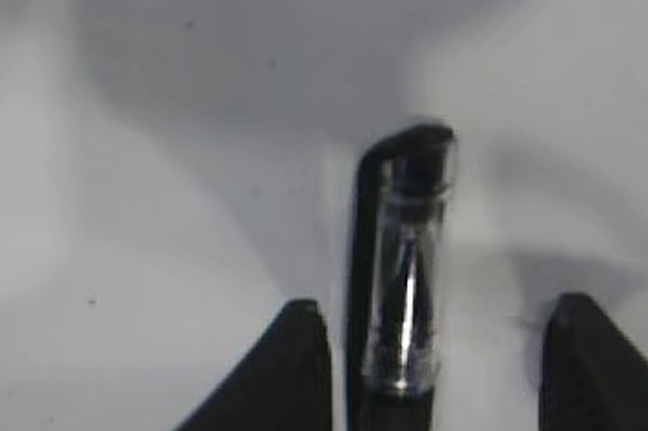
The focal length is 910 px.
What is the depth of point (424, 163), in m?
0.113
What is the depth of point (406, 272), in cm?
11.7
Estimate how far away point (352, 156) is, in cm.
12.2
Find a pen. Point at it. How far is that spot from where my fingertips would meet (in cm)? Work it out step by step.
Where the fingertips would meet: at (428, 322), depth ≈ 12.1 cm
Pen: at (393, 356), depth ≈ 12.1 cm
Ahead = object depth - fingertip depth = 12.1 - 12.1 = 0.0 cm
Right of the fingertips ≈ -0.5 cm
Down from the fingertips ≈ 0.4 cm
Straight-line distance = √(ahead² + right² + down²) = √(0.0² + (-0.5)² + 0.4²) = 0.6 cm
